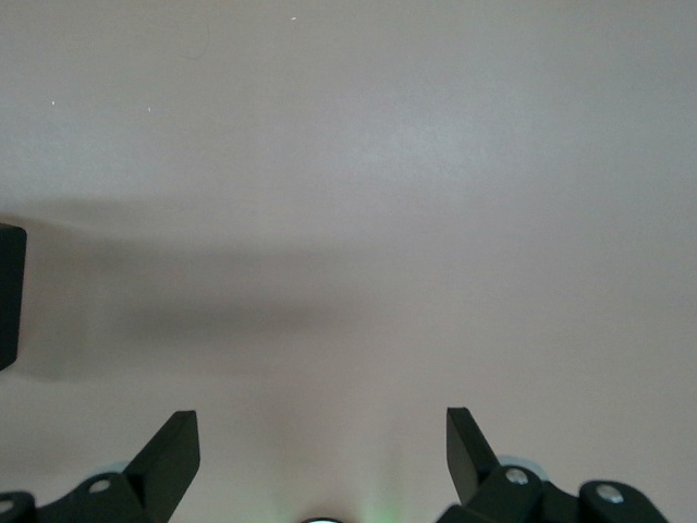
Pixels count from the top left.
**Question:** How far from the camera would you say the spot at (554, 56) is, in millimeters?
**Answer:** 581 mm.

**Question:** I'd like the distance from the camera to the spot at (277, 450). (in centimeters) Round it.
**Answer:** 69 cm.

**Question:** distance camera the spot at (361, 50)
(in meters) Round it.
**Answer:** 0.58 m.

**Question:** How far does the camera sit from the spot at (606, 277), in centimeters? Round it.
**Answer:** 63 cm.

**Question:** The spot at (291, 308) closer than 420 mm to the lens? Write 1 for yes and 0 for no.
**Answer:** 0

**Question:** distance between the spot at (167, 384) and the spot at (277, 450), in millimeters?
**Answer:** 209 mm.

